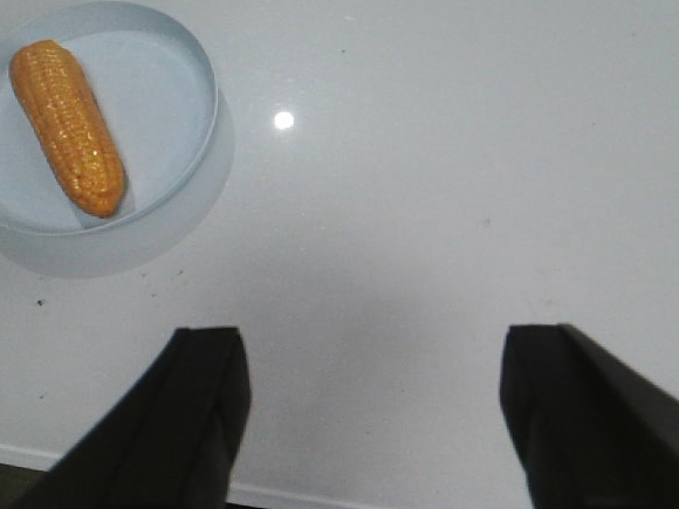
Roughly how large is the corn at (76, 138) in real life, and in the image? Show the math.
Real size ≈ 12.7 cm
Edges: (31, 45), (112, 213)
Size in the image = √((112 − 31)² + (213 − 45)²) = 187 px
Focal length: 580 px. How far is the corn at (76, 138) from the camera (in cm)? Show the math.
Distance = focal length × real size / size in the image = 580 × 12.7 / 187 = 39.4 cm
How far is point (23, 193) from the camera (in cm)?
38.6
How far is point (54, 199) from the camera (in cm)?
38.5
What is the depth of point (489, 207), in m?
0.377
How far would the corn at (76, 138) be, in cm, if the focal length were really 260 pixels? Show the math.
Distance = focal length × real size / size in the image = 260 × 12.7 / 187 = 17.7 cm
